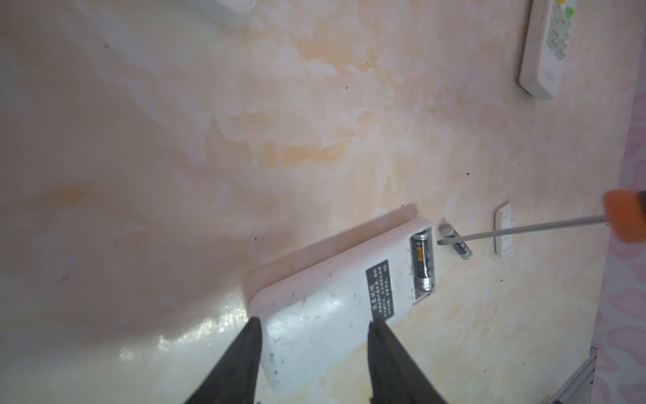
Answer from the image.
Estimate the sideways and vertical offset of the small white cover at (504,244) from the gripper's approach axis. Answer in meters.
Right: 0.202 m / down: 0.055 m
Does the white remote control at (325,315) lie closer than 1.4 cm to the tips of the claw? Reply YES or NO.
NO
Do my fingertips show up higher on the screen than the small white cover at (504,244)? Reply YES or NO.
NO
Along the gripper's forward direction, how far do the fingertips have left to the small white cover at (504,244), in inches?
5.1 in
